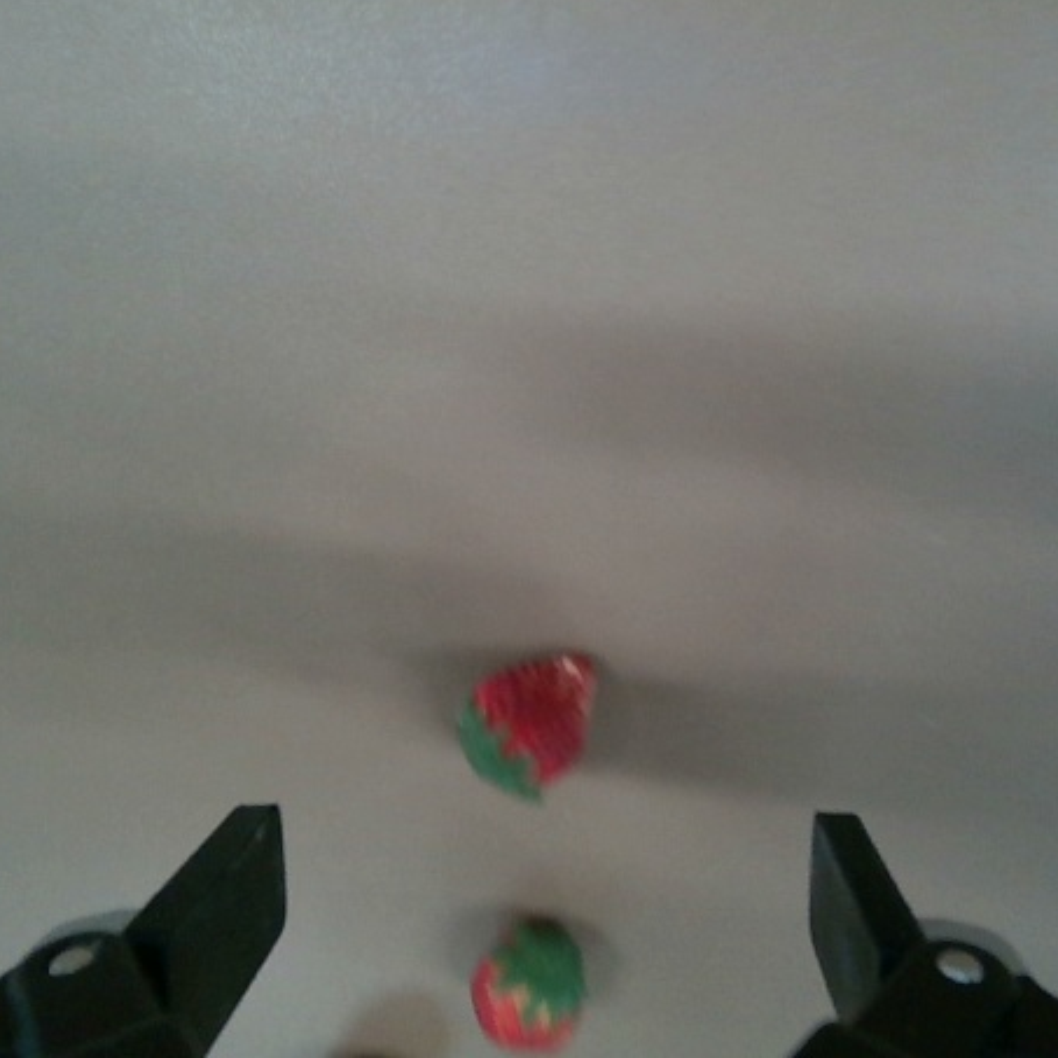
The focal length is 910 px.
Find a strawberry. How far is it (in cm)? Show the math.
Position in the image: (524, 725)
Endpoints: (497, 782), (561, 655)
Apparent size = sqrt((561 - 497)^2 + (782 - 655)^2) = 142 px
Actual size: about 3.5 cm
Depth = focal length * actual size / apparent size = 910 * 3.5 / 142 = 22.4 cm
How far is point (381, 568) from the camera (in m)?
0.24
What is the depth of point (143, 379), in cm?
22.3
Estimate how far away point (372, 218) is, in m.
0.21
